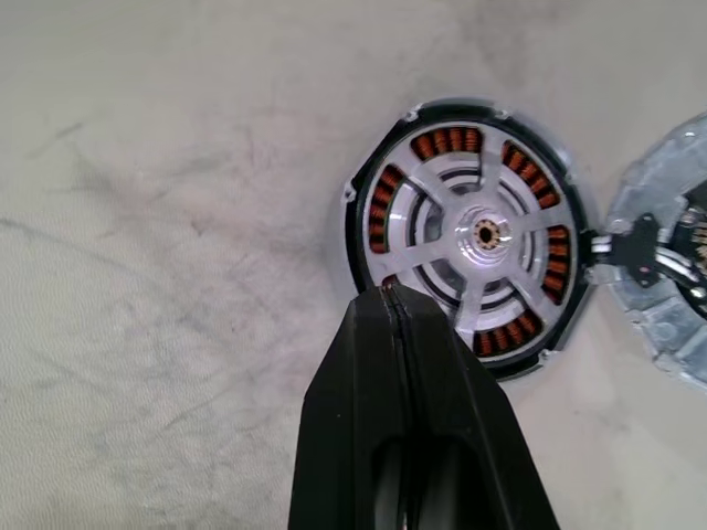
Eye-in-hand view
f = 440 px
Which is closer to the camera if you compare the surface at x=44, y=172 and the surface at x=379, y=135? Tell me briefly.
I'd say the surface at x=44, y=172.
I'm checking: the surface at x=525, y=210 further than 6.4 cm from the camera? Yes or no?
Yes.
Tell me the distance from the viewpoint to the surface at x=148, y=83. Tell me briefly.
Roughly 13.6 cm.
For this image, is the camera closer to the surface at x=189, y=438 or not, when compared with the surface at x=357, y=85? Yes or no?
Yes.
